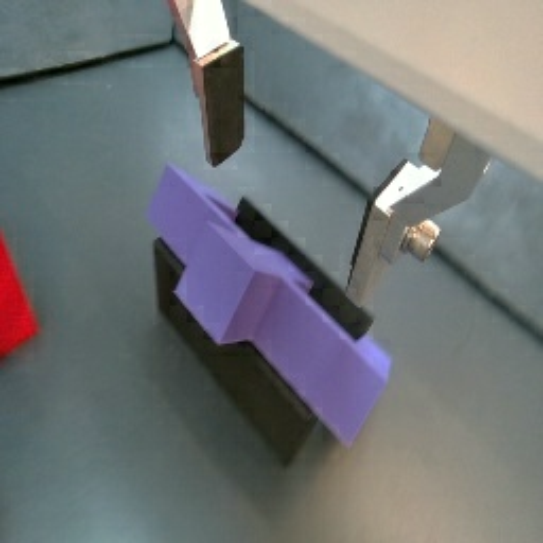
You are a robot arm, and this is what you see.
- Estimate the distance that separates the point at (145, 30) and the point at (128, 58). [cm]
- It's about 3.8 centimeters.
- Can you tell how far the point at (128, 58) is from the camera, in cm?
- 42.9 centimeters from the camera.
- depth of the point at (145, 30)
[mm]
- Its depth is about 438 millimeters.
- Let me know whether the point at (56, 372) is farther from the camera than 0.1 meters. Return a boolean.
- True
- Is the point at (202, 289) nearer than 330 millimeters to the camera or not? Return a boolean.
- True
